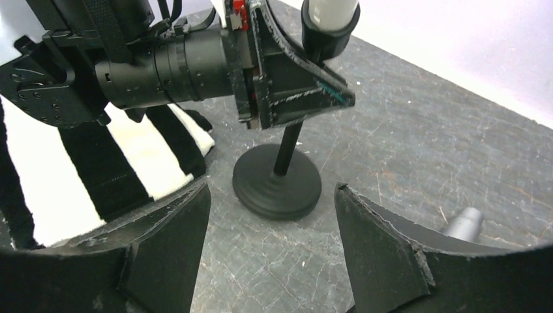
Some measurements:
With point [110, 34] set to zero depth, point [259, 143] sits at 24 cm.
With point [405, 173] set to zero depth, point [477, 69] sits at 14 cm.
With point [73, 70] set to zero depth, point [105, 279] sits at -15 cm.
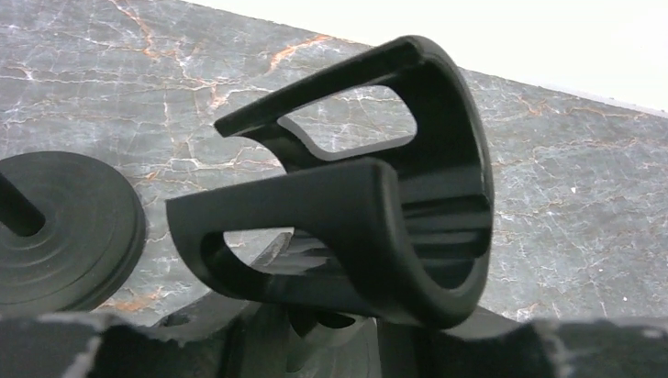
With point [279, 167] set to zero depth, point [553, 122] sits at 9 cm.
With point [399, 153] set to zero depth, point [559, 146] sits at 27 cm.
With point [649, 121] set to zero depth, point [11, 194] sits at -22 cm.
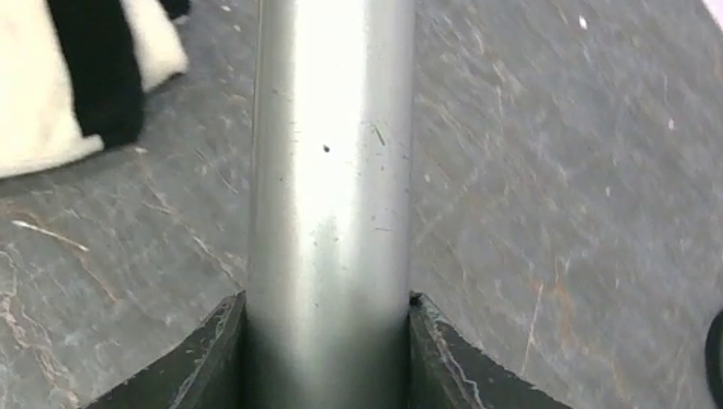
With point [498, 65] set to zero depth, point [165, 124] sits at -11 cm.
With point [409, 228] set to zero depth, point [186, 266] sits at 17 cm.
